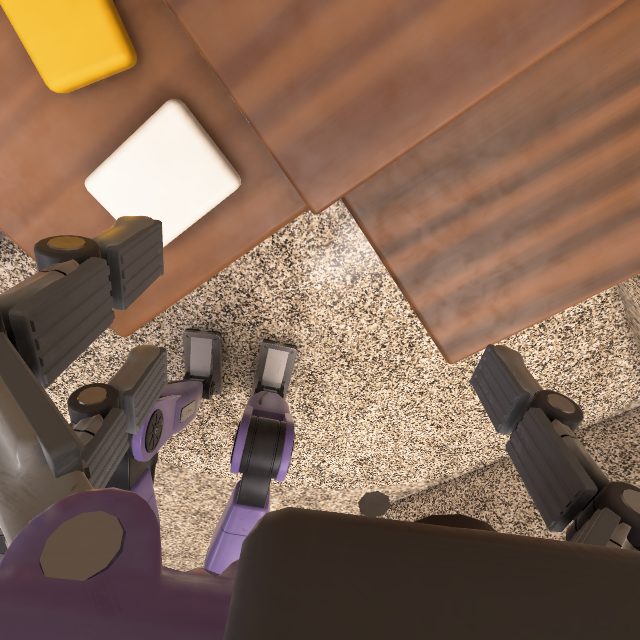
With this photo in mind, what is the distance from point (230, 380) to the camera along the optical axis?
1.098 meters

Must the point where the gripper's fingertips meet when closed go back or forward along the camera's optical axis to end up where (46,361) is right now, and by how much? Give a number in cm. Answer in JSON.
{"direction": "back", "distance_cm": 7.3}

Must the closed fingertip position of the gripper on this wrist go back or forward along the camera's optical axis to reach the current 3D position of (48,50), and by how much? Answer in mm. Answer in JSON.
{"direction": "forward", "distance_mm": 182}

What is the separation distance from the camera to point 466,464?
126.5cm

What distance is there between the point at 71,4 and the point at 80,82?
57mm

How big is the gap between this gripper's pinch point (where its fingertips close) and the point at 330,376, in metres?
0.944

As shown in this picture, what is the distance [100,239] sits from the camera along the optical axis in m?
0.107

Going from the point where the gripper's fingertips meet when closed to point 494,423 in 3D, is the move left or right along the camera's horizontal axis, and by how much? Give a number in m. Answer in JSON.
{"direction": "right", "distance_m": 0.062}

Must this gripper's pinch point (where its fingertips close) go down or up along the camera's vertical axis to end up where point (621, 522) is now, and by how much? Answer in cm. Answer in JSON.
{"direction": "down", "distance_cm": 4.2}

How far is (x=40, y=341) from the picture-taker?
78 millimetres

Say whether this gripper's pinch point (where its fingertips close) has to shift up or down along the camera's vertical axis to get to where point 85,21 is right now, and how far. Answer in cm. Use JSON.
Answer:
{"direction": "up", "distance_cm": 26.3}

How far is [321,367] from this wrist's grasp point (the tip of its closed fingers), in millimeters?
924

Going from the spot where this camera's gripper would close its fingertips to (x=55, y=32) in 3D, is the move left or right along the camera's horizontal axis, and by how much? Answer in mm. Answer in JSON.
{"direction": "left", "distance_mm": 233}

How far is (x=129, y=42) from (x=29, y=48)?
0.282 ft

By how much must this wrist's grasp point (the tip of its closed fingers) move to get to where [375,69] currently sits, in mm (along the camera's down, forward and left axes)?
(-219, 167, -44)

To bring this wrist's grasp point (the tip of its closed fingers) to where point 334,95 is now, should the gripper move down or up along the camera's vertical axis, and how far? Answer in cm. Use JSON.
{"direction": "up", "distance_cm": 20.3}

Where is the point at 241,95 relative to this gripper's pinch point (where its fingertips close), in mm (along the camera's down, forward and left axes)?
(-204, 178, 71)

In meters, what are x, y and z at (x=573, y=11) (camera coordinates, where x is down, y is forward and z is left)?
(-0.244, 0.300, -0.200)

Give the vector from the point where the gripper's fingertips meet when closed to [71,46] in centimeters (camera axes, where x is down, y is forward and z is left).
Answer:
(-24.8, 18.0, 22.2)

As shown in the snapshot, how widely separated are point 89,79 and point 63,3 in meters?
0.054
